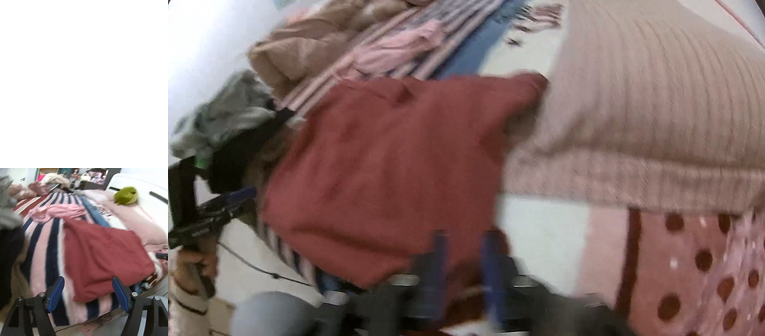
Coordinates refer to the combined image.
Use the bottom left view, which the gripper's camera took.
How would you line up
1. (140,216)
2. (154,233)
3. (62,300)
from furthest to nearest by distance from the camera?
(140,216), (154,233), (62,300)

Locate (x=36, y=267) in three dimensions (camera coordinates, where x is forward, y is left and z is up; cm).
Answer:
(17.2, 11.1, -3.5)

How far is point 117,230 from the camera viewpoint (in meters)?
0.326

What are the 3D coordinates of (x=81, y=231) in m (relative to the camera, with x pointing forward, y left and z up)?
(0.253, 0.009, 0.062)

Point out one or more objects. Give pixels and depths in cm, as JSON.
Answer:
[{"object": "green plush toy", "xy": [126, 195], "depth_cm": 58.2}, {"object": "pink garment", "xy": [61, 212], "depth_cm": 38.2}, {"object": "striped blanket", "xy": [44, 245], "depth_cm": 22.7}, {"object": "red garment", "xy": [102, 257], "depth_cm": 20.2}]

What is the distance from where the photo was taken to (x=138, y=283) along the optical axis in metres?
0.209

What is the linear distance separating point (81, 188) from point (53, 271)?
5.360 ft

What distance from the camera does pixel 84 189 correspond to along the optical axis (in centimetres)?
119.5

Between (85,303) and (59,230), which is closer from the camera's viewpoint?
(85,303)

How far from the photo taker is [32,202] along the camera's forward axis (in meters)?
0.557

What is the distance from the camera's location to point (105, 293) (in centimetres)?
15.3

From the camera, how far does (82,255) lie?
0.213 meters

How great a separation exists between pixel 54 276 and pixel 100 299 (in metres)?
0.114

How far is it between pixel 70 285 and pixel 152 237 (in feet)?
1.511

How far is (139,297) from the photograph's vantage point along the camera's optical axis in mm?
61

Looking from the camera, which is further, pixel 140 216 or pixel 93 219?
pixel 140 216

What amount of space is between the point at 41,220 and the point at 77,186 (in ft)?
5.417

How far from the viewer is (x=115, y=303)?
169mm
